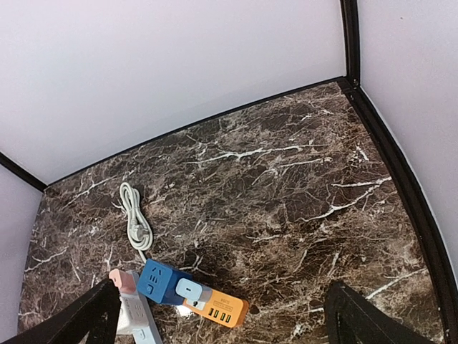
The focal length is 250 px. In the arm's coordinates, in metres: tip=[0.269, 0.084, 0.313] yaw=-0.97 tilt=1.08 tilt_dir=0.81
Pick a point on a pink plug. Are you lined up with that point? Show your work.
Pink plug: at (123, 279)
Where the gripper would land if lowered vertically: (294, 310)
Error right in the image ≈ -0.293 m
Error up in the image ≈ 0.052 m
Image right, in the arm's axes = (cos(yaw), sin(yaw)) = (cos(-0.97), sin(-0.97)) = (0.565, -0.825)
Image up, in the arm's axes = (-sin(yaw), cos(yaw)) = (0.825, 0.565)
Move = error right × image right + error up × image up = -0.293 × (0.565, -0.825) + 0.052 × (0.825, 0.565) = (-0.123, 0.271) m
Target = tip + move = (0.269, 0.084) + (-0.123, 0.271) = (0.146, 0.355) m
Length of the move = √((-0.123)² + 0.271²) = 0.298 m
Lined up (within 0.02 m)? 0.298 ≥ 0.02, so no
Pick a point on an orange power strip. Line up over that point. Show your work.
Orange power strip: at (226, 309)
Where the gripper would land if lowered vertically: (294, 310)
Error right in the image ≈ -0.102 m
Error up in the image ≈ 0.007 m
Image right, in the arm's axes = (cos(yaw), sin(yaw)) = (cos(-0.97), sin(-0.97)) = (0.565, -0.825)
Image up, in the arm's axes = (-sin(yaw), cos(yaw)) = (0.825, 0.565)
Move = error right × image right + error up × image up = -0.102 × (0.565, -0.825) + 0.007 × (0.825, 0.565) = (-0.052, 0.088) m
Target = tip + move = (0.269, 0.084) + (-0.052, 0.088) = (0.217, 0.172) m
Length of the move = √((-0.052)² + 0.088²) = 0.102 m
Lined up before the move (within 0.02 m)? 0.102 ≥ 0.02, so no
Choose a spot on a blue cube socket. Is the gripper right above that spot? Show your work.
Blue cube socket: at (159, 279)
Where the gripper would land if lowered vertically: (294, 310)
Error right in the image ≈ -0.188 m
Error up in the image ≈ 0.050 m
Image right, in the arm's axes = (cos(yaw), sin(yaw)) = (cos(-0.97), sin(-0.97)) = (0.565, -0.825)
Image up, in the arm's axes = (-sin(yaw), cos(yaw)) = (0.825, 0.565)
Move = error right × image right + error up × image up = -0.188 × (0.565, -0.825) + 0.050 × (0.825, 0.565) = (-0.065, 0.183) m
Target = tip + move = (0.269, 0.084) + (-0.065, 0.183) = (0.204, 0.267) m
Length of the move = √((-0.065)² + 0.183²) = 0.194 m
Lined up (within 0.02 m)? 0.194 ≥ 0.02, so no
